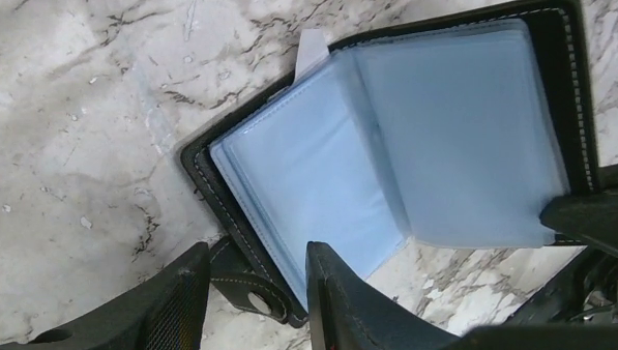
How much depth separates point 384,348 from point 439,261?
Around 19.5 cm
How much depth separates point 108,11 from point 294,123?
Around 3.4 cm
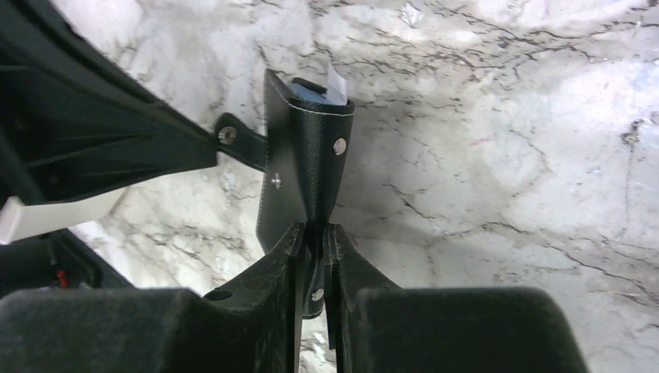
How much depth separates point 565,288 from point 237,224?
Around 9.8 cm
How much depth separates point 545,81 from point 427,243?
Around 3.6 cm
